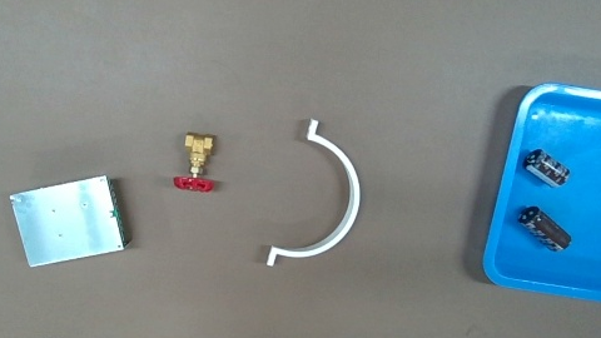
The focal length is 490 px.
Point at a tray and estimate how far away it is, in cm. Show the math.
Position in the image: (582, 127)
Edge pixels: (557, 293), (589, 89)
Apparent size = √((589 - 557)² + (293 - 89)²) = 206 px
Actual size ≈ 26.1 cm
Depth = focal length × actual size / apparent size = 490 × 26.1 / 206 = 62.1 cm
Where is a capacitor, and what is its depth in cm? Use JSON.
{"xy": [539, 223], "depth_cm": 61.3}
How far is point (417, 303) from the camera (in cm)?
66.3
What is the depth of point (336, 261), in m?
0.657
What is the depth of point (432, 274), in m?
0.656
